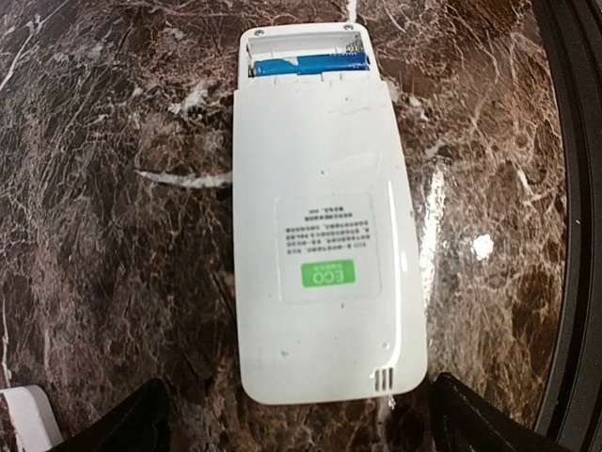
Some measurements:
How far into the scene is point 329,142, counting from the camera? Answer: 9.8 cm
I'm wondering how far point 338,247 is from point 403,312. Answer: 2.6 cm
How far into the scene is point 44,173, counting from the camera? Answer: 12.2 cm
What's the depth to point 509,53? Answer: 12.4 cm
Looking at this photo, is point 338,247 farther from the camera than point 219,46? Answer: nope
